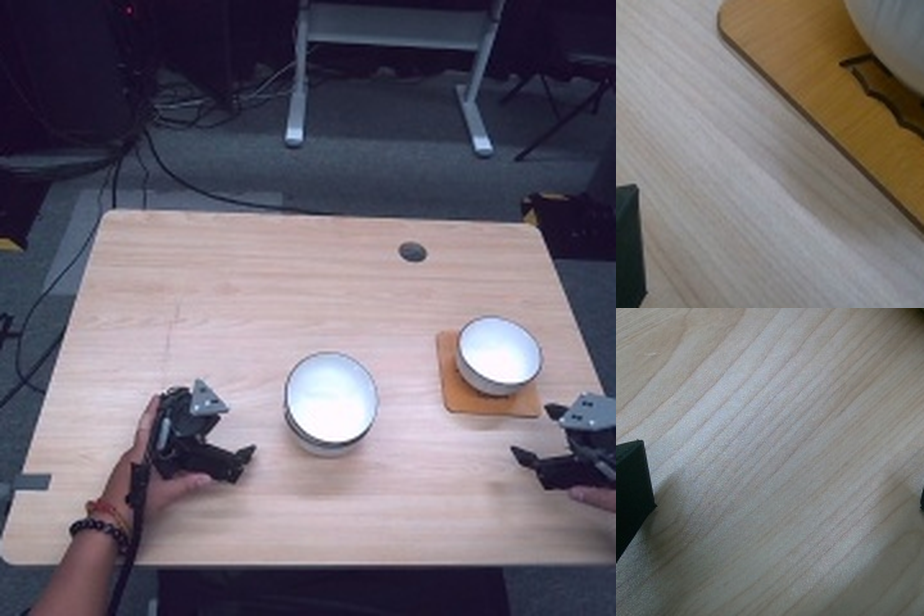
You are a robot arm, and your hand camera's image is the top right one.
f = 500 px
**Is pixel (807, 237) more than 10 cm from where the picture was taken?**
yes

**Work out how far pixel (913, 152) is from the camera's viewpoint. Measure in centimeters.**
17.0 cm

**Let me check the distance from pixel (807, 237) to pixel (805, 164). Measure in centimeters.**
2.6 cm

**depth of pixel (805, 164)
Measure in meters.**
0.165 m

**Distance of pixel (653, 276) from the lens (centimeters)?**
13.9 cm

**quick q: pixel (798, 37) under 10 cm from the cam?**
no

